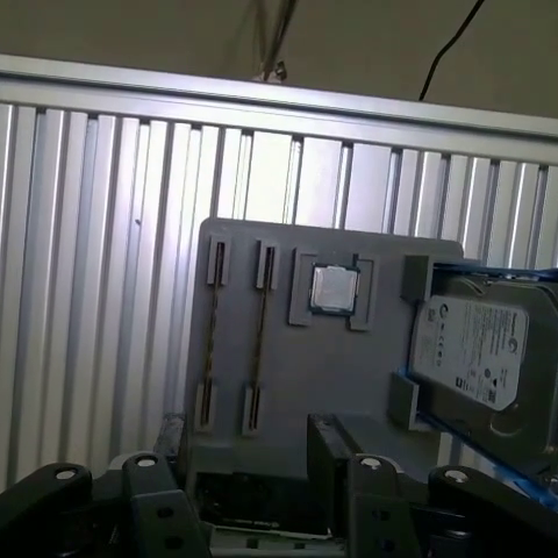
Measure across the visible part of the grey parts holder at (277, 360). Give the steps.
Physical size ≈ 17.0 cm
Opposite edges: (191, 343), (406, 362)
Apparent size = √((406 − 191)² + (362 − 343)²) = 216 px
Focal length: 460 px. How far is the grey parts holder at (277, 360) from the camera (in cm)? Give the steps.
Distance from the camera = focal length × physical size ÷ apparent size = 460 × 17.0 ÷ 216 = 36.2 cm
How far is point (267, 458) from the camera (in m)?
0.361
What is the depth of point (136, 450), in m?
0.362
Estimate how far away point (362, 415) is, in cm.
36.1
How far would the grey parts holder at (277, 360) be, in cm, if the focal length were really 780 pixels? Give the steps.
Distance from the camera = focal length × physical size ÷ apparent size = 780 × 17.0 ÷ 216 = 61.4 cm
